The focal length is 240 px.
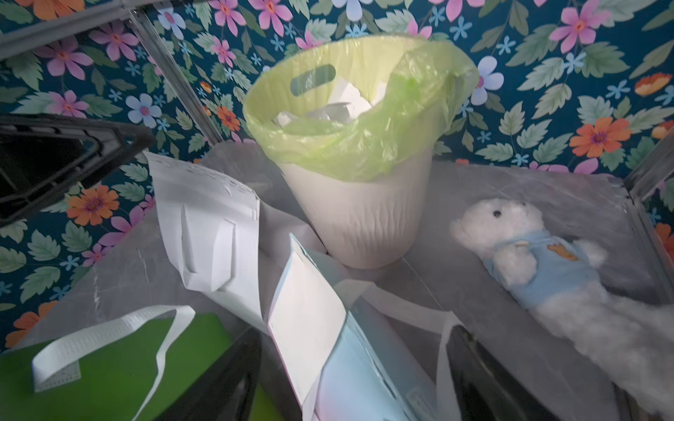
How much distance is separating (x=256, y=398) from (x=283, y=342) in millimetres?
116

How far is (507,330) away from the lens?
356 mm

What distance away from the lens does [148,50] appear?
67.1 centimetres

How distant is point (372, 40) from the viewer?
1.254 feet

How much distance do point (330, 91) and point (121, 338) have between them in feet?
1.405

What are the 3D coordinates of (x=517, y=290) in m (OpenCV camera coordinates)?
(0.237, 0.112, 0.330)

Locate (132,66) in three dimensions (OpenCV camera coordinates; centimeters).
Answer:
(-59.4, -35.4, 64.5)

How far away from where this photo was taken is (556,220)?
1.492ft

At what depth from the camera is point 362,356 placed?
0.552 feet

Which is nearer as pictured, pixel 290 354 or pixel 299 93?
pixel 290 354

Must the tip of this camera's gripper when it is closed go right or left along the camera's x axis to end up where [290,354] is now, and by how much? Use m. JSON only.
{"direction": "left", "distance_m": 0.060}

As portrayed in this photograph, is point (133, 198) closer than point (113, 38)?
No

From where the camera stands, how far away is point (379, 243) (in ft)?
1.233

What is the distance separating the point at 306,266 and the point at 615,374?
1.085ft

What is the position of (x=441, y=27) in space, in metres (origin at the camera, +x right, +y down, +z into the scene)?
(0.172, -0.308, 0.437)

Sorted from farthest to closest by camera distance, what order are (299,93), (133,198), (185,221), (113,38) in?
(133,198)
(113,38)
(299,93)
(185,221)

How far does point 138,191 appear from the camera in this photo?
2.310 ft

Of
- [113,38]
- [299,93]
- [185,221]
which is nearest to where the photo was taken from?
[185,221]

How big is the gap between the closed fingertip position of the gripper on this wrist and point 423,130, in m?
0.204

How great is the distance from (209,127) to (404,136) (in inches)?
34.80

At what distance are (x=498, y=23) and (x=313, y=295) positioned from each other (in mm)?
502

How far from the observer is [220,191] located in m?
0.310

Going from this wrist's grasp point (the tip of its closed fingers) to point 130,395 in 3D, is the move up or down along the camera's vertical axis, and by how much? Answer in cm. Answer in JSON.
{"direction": "down", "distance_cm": 11.7}

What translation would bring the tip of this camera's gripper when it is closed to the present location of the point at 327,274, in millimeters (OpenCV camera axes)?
(-20, 10, 126)

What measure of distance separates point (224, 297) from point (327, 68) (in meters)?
0.401

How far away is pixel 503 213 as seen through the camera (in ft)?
1.217

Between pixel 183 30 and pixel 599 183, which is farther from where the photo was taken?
pixel 183 30
